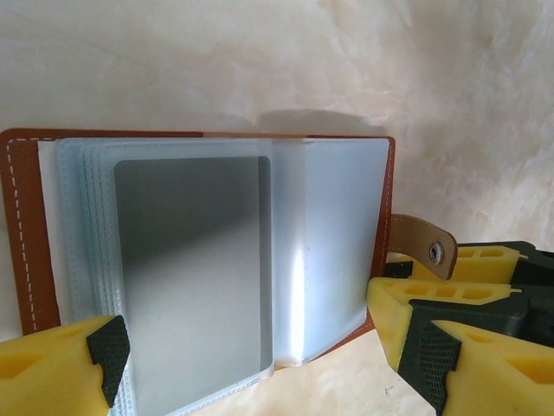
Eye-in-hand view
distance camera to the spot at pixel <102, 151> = 9.2 centimetres
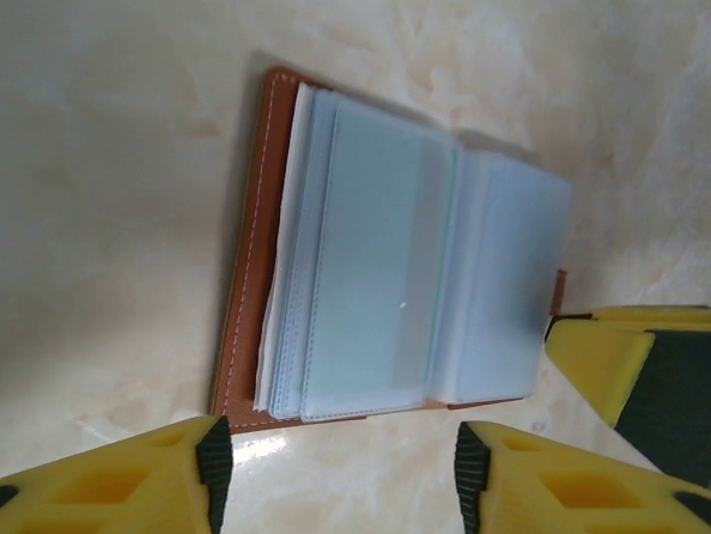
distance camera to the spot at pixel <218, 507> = 8.6 centimetres
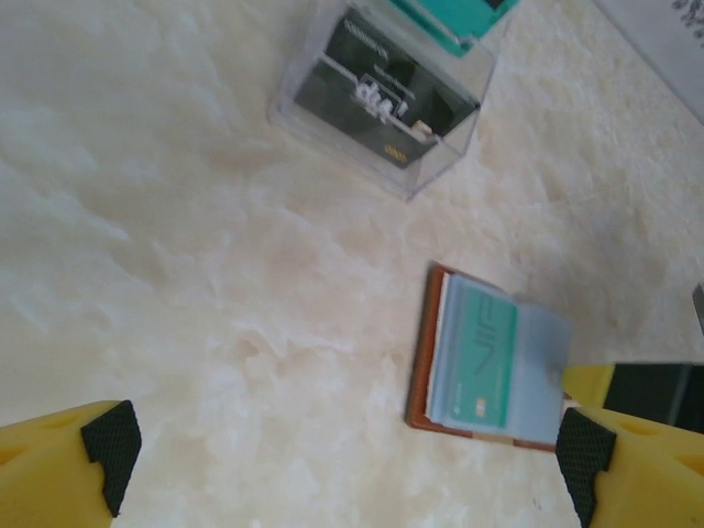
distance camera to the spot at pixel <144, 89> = 20.3 centimetres
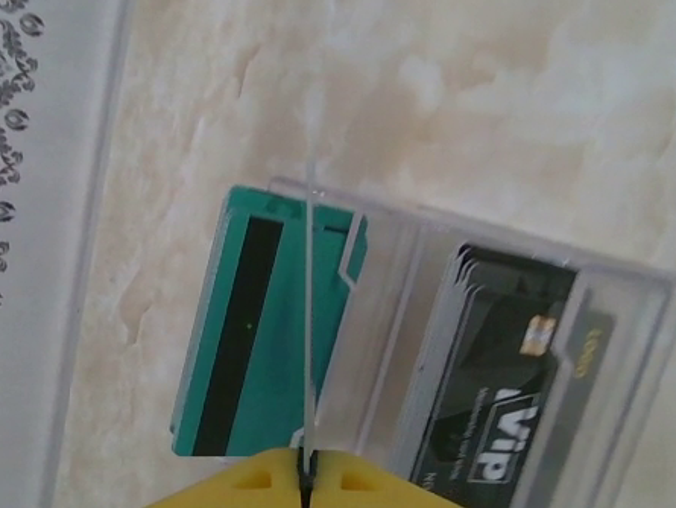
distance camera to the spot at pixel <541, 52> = 21.2 centimetres
